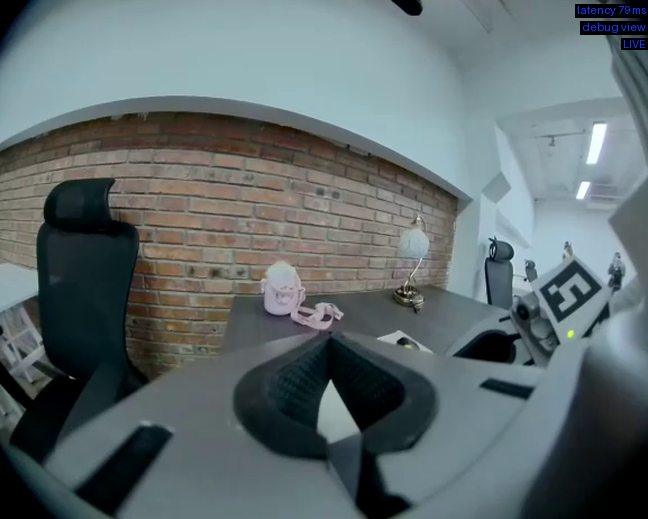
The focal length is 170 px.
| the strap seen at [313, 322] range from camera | 0.494 m |
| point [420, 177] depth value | 0.870 m |
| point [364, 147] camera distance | 0.626 m |
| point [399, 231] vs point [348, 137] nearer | point [348, 137] |
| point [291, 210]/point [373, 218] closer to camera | point [291, 210] |
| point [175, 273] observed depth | 0.511 m |
